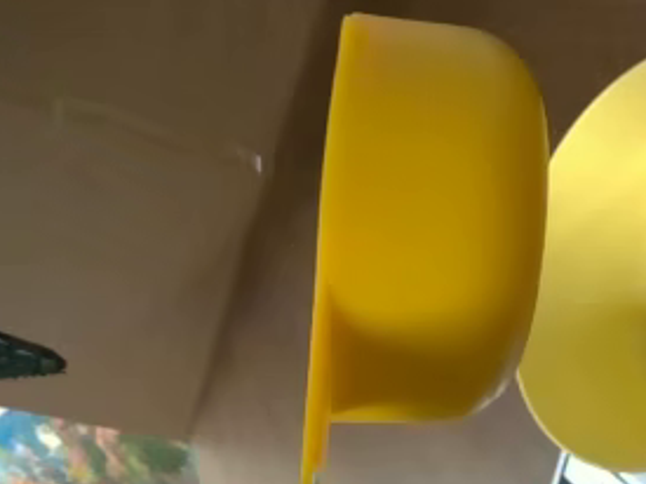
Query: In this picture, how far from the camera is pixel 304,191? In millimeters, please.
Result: 821 mm.
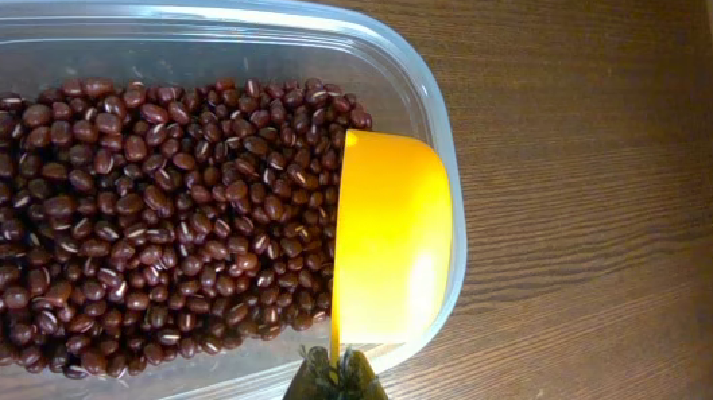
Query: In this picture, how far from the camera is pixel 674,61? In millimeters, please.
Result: 370 mm.
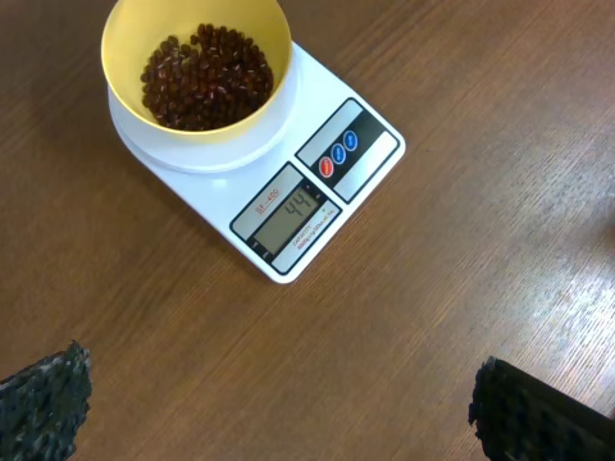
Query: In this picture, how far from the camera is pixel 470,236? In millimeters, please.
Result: 339 mm.
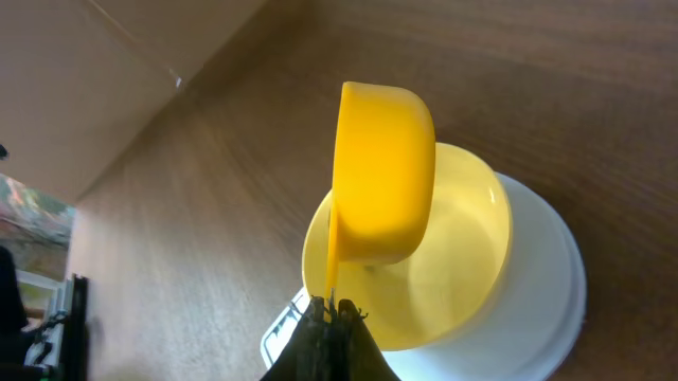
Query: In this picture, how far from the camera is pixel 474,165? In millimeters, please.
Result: 182 mm.
